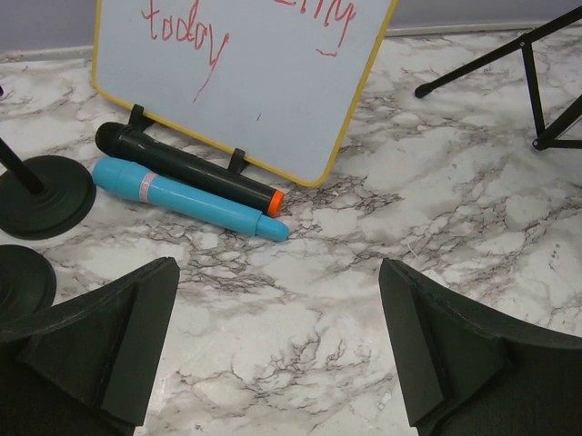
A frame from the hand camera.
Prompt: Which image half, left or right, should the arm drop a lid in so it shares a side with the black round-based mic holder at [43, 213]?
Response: Left

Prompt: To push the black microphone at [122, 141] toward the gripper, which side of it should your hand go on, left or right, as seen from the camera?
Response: Left

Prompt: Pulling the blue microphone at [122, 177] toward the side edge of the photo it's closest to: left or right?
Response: Left

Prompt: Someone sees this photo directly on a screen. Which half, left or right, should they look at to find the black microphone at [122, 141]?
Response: Left

